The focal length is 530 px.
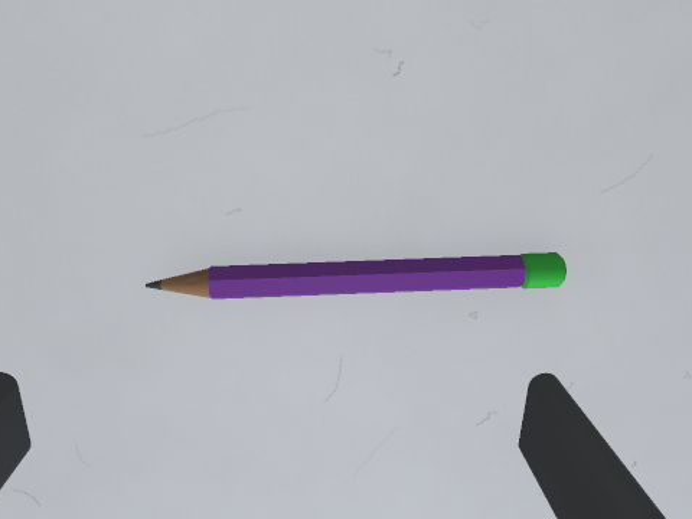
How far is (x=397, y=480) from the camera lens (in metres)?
0.15

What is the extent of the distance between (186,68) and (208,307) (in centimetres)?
5.7

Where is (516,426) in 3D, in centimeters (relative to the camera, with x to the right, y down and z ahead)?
(4.7, 4.7, 15.2)

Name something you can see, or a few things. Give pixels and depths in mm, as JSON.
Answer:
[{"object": "pencil", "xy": [371, 277], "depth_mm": 124}]

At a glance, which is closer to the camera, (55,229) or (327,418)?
(55,229)

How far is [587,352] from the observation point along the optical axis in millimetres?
145

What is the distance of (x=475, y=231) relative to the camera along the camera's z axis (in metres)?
0.13

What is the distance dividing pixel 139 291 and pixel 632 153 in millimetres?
122

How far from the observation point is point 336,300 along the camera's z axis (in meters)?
0.13

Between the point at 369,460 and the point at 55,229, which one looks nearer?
the point at 55,229

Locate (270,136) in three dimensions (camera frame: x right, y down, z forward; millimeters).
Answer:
(-17, -28, 119)

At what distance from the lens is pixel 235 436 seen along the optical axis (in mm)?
145

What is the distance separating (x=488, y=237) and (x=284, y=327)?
5.5cm

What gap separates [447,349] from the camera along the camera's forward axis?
5.57 inches

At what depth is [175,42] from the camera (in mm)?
110

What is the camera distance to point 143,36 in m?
0.11

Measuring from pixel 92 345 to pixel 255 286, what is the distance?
48 millimetres
